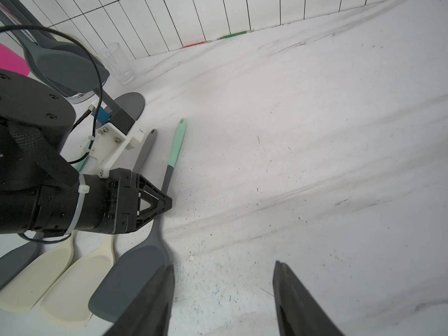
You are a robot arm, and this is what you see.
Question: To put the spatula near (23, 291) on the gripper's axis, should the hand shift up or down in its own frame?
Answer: down

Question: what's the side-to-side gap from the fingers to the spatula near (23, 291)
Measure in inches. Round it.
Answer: 11 inches left

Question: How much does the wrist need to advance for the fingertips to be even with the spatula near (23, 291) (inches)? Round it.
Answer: about 4 inches

